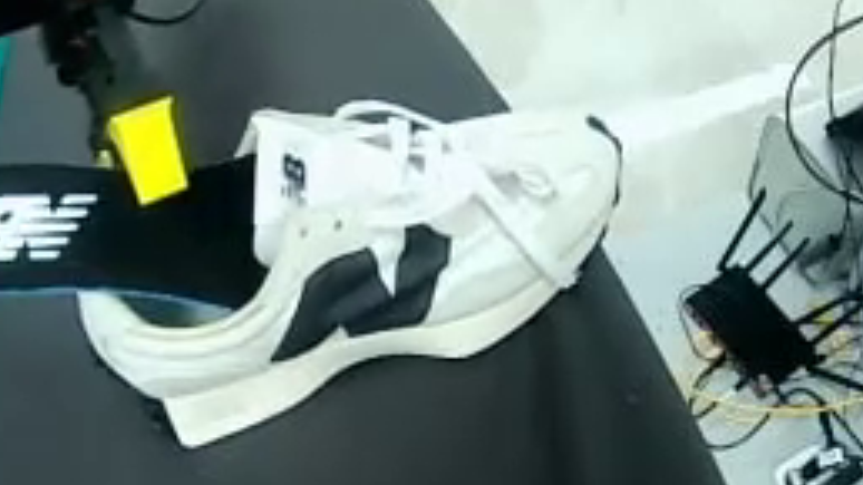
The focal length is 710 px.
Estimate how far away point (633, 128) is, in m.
1.365
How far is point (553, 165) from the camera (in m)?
0.338
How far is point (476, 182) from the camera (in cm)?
32.5
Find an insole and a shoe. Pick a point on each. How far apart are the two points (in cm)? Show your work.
Insole: at (25, 225), depth ≈ 28.2 cm
Shoe: at (409, 239), depth ≈ 32.9 cm
Gap in the image plane ≈ 16.9 cm
Depth gap = 32.9 - 28.2 = 4.7 cm
Straight-line distance = sqrt(gap in the image plane^2 + depth gap^2) = sqrt(16.9^2 + 4.7^2) = 17.5 cm
